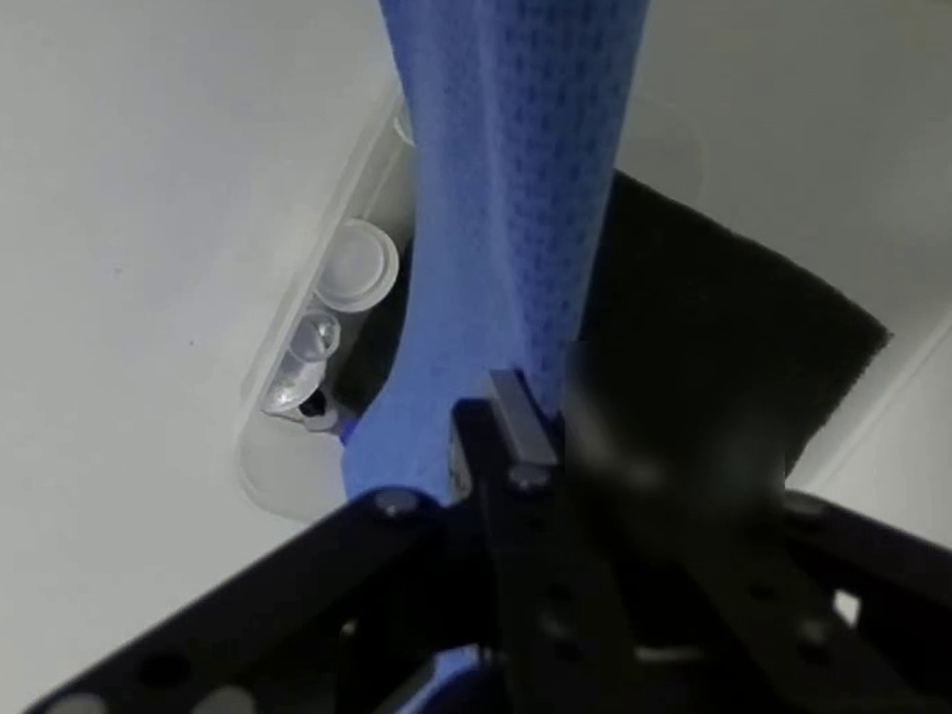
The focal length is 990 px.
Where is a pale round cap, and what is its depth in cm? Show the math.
Position in the image: (359, 266)
Edges: (341, 313), (377, 227)
Size in pixels = √((377 - 341)² + (313 - 227)²) = 93 px
Actual size ≈ 3.1 cm
Depth = focal length × actual size / size in pixels = 990 × 3.1 / 93 = 33.0 cm
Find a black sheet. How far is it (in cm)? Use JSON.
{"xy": [735, 311], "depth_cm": 28.1}
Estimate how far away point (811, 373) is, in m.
0.275
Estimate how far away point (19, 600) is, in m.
0.343
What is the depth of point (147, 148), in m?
0.306
